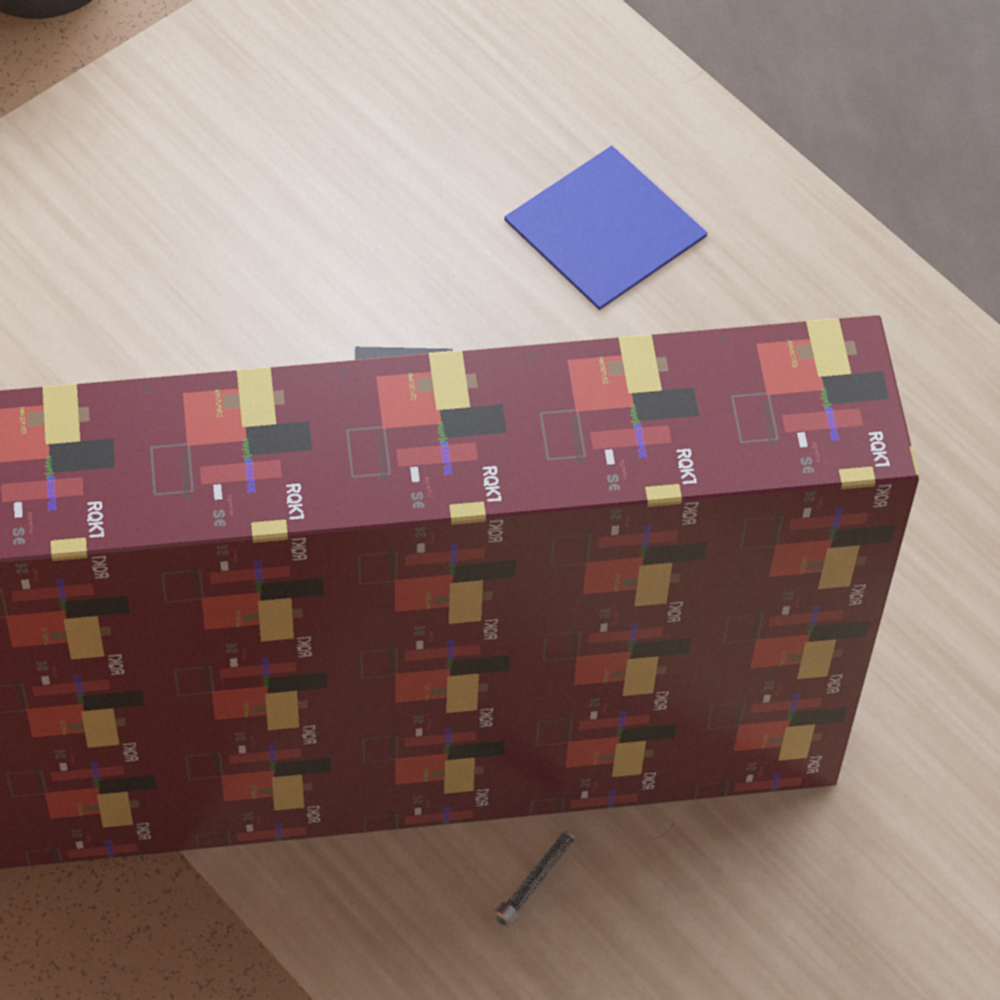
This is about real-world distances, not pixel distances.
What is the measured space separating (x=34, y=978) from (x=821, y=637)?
269 millimetres

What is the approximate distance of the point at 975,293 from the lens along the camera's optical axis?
1.586 m

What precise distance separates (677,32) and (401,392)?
0.941 metres

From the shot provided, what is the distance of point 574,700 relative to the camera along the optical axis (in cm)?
90.7

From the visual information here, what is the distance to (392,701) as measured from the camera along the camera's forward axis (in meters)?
0.893

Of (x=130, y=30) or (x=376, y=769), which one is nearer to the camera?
(x=376, y=769)

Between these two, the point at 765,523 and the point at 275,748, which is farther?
the point at 275,748

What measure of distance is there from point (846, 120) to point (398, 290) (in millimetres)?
590

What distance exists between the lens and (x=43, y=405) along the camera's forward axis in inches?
32.55

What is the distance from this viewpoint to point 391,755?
92.3 cm

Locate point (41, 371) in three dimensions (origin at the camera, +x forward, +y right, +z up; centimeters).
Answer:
(105.9, -16.2, 4.5)

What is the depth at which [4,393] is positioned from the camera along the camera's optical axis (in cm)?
82.8

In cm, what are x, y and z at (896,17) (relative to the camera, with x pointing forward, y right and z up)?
(151.9, 20.1, 24.5)

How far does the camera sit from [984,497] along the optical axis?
1.042m

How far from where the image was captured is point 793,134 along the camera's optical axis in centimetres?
167.2

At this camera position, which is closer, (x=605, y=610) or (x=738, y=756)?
(x=605, y=610)

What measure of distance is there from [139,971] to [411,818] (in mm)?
99

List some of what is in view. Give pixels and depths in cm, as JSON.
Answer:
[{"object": "bolt", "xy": [531, 882], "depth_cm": 95.3}]
